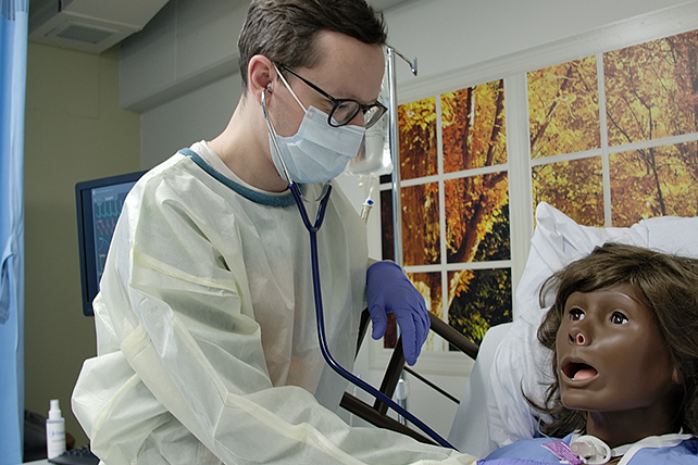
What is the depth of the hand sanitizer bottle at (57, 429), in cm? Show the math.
Edges: (53, 399), (56, 457)
Real span: about 18.1 cm
Span in pixels = sqrt((56 - 53)^2 + (457 - 399)^2) = 58 px
Focal length: about 600 px
Depth = focal length * real span / span in pixels = 600 * 18.1 / 58 = 187.2 cm
